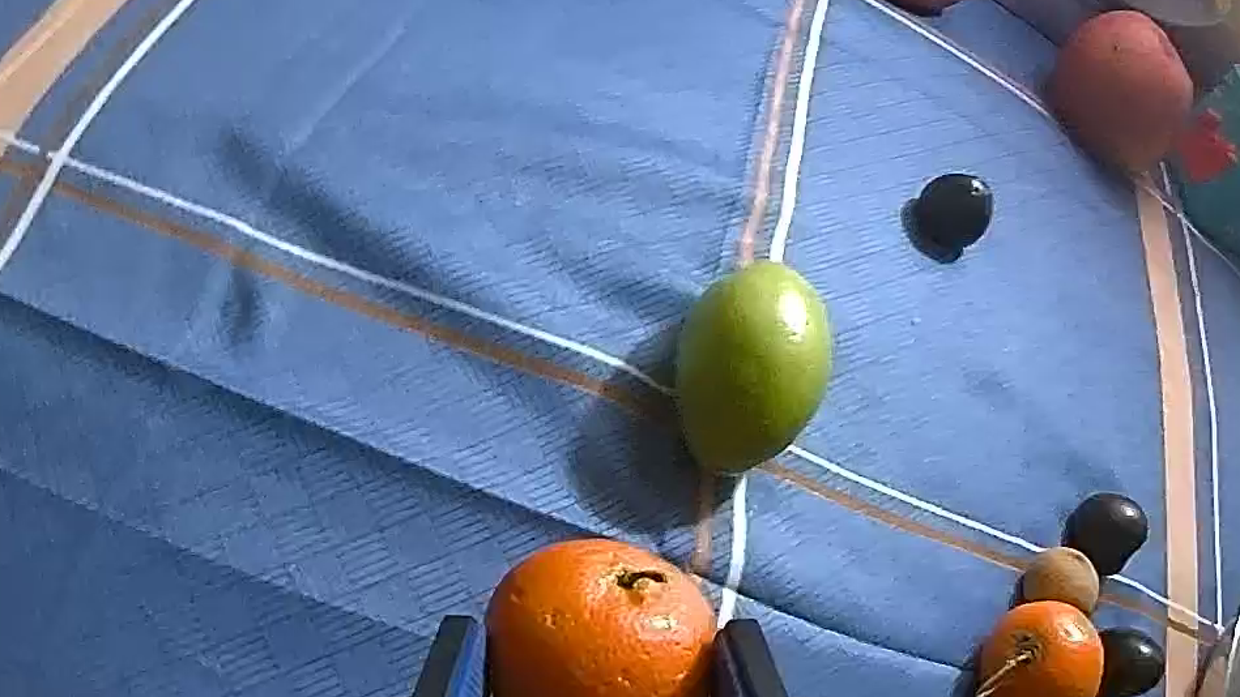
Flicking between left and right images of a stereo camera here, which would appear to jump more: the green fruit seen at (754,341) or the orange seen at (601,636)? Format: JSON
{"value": "the orange"}
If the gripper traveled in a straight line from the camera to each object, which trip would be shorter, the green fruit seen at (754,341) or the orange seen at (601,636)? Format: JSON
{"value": "the orange"}
